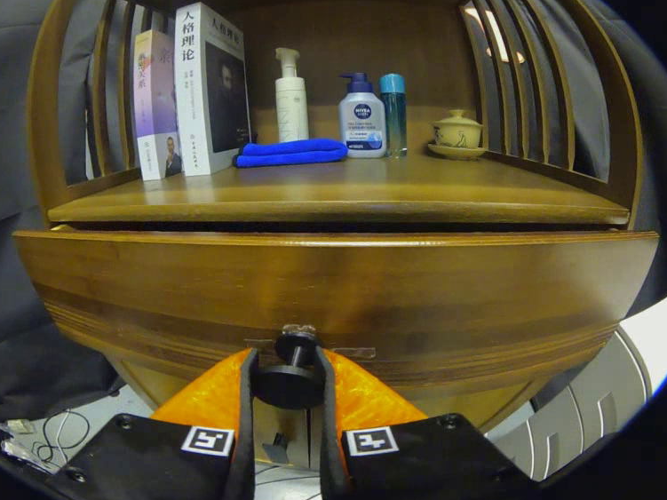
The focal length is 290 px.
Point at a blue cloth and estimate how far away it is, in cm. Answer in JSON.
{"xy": [304, 152], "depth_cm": 33.5}
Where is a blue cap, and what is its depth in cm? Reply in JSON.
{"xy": [390, 81], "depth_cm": 32.9}
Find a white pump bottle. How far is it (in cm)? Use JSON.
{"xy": [288, 85], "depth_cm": 35.5}
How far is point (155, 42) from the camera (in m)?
0.257
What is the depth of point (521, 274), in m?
0.118
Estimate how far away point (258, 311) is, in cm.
15.4
